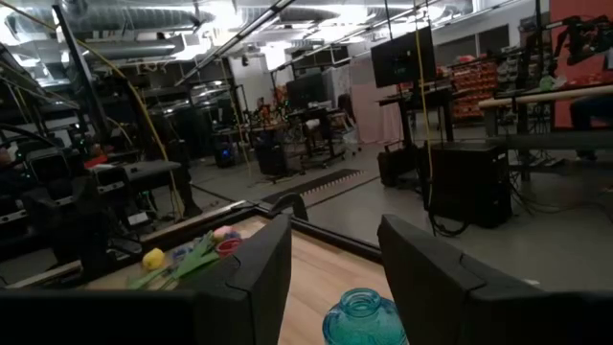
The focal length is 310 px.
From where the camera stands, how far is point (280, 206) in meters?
0.747

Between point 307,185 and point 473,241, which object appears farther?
point 307,185

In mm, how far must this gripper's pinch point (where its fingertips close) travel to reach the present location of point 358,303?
178

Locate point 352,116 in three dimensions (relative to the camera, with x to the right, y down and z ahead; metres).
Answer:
(0.757, -0.987, 5.383)

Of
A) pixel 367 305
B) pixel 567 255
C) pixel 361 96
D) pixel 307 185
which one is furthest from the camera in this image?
pixel 361 96

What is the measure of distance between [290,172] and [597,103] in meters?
3.448

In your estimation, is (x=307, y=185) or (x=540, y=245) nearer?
(x=540, y=245)

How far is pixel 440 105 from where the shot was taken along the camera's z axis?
277.0 cm

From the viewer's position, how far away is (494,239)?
6.350 feet

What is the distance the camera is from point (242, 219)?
795 mm

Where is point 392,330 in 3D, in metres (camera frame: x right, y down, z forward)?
(0.064, 0.122, 0.240)

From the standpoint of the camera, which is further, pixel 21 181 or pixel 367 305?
pixel 21 181

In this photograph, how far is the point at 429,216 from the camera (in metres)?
2.279

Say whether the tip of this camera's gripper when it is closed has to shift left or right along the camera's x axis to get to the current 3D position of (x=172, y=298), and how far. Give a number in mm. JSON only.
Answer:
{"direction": "left", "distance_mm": 26}

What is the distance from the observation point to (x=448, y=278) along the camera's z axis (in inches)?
2.58

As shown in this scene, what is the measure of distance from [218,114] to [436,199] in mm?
4167

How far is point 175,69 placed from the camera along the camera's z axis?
17.163 ft

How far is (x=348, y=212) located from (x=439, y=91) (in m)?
1.333

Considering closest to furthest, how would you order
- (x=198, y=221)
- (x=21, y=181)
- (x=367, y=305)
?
(x=367, y=305)
(x=21, y=181)
(x=198, y=221)

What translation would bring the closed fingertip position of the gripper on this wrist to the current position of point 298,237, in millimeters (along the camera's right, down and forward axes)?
(-33, 110, 519)

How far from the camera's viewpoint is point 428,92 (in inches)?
105.46

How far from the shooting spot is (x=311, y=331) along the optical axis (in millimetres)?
364

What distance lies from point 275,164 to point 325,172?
2.696 ft

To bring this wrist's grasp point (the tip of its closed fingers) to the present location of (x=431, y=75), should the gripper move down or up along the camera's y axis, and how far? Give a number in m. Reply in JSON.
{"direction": "up", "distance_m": 0.791}

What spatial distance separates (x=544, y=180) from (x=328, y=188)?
2.078 meters

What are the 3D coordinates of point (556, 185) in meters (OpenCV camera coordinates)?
(1.995, 0.097, 2.482)

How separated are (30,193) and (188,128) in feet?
17.102
